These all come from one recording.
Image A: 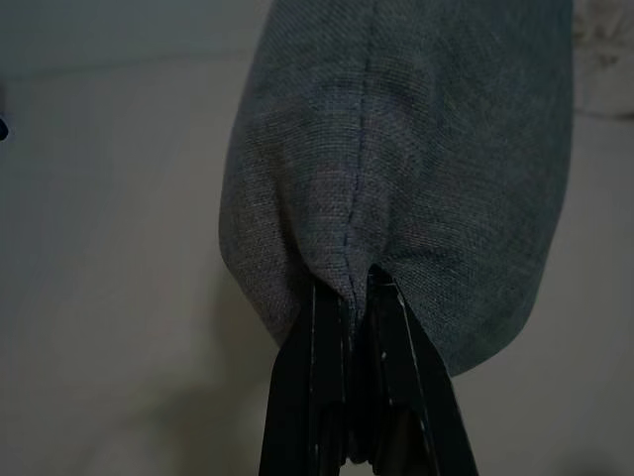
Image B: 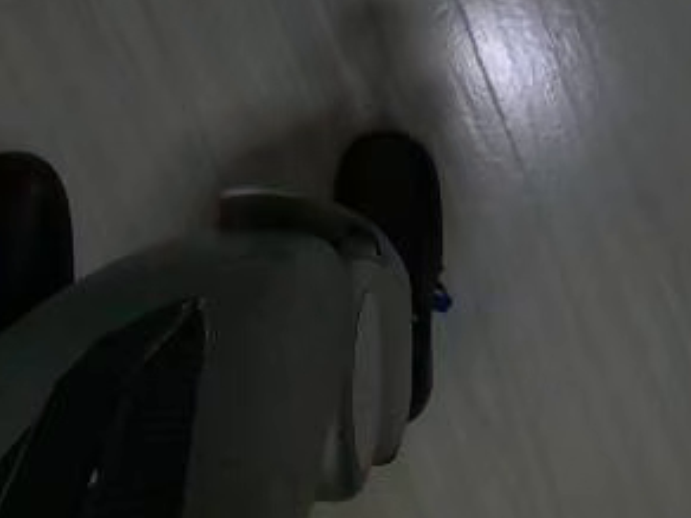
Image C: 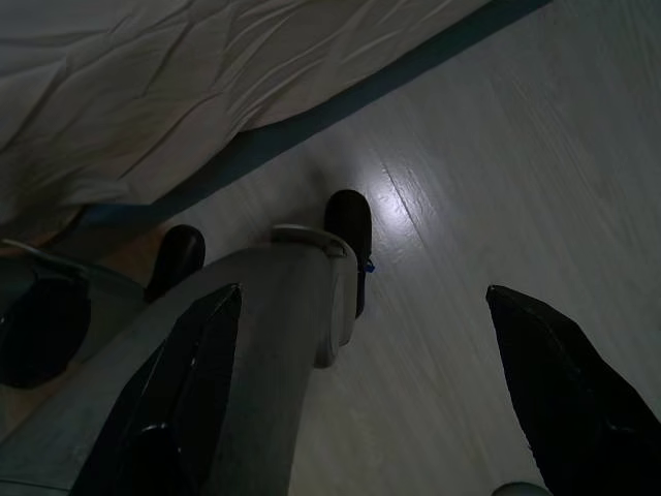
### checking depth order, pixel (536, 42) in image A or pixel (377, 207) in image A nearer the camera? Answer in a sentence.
That's pixel (377, 207) in image A.

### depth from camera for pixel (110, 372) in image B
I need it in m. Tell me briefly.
Maybe 0.096 metres.

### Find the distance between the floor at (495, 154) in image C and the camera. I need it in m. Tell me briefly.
Around 0.607 metres.

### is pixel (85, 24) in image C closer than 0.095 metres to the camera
No.

